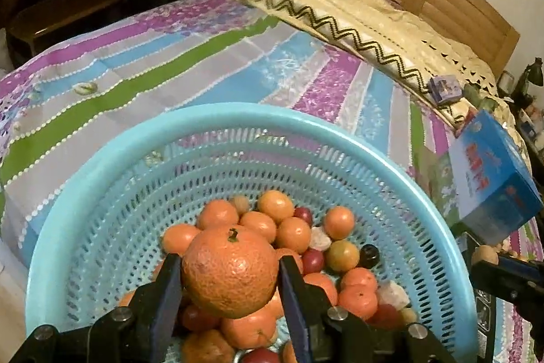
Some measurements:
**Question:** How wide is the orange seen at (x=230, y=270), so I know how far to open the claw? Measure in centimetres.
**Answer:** Best guess: 3.9 centimetres.

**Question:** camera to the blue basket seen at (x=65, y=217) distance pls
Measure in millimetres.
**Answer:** It's 145 millimetres away.

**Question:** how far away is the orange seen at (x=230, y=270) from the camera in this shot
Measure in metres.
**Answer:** 0.101 metres or so.

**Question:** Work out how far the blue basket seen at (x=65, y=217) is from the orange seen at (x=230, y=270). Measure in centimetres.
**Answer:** Approximately 11.1 centimetres.

